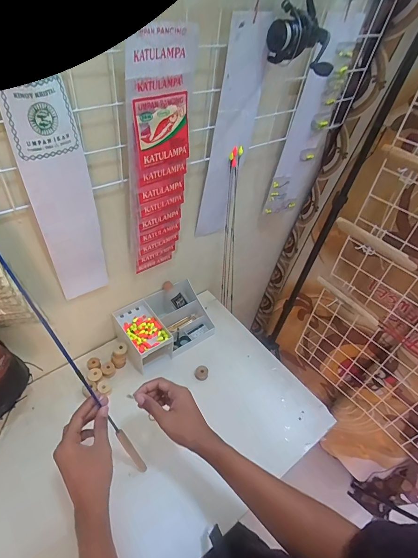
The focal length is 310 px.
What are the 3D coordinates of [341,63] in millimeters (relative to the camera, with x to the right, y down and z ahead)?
(260, -423, 670)

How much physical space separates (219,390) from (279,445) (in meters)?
0.19

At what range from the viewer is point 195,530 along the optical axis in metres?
0.55

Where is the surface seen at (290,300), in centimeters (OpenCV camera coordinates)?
(26.2, 7.4, 103.3)

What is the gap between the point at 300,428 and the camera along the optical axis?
71.1 centimetres

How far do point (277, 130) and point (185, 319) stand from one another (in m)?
0.52

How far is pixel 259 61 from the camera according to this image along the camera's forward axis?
568mm

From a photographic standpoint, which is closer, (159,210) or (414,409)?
(159,210)

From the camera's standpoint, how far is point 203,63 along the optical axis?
534 millimetres

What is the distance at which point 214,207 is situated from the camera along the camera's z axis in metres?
0.73

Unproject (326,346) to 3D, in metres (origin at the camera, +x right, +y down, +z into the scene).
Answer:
(0.376, 0.221, 1.017)

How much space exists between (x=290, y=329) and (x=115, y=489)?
882mm

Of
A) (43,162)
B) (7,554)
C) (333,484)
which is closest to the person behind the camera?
(43,162)

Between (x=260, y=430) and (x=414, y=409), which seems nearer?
(x=260, y=430)

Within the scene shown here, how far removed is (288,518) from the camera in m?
0.36

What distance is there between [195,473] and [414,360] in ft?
2.12

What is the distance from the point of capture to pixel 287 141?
2.483 ft

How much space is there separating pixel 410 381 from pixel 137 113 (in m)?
0.91

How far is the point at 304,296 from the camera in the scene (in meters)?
1.14

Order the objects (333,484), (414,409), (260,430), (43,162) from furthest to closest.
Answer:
(333,484) → (414,409) → (260,430) → (43,162)

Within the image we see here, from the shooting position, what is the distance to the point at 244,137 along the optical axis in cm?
66.6

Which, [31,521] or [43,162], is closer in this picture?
[43,162]

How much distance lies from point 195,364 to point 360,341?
0.48 meters
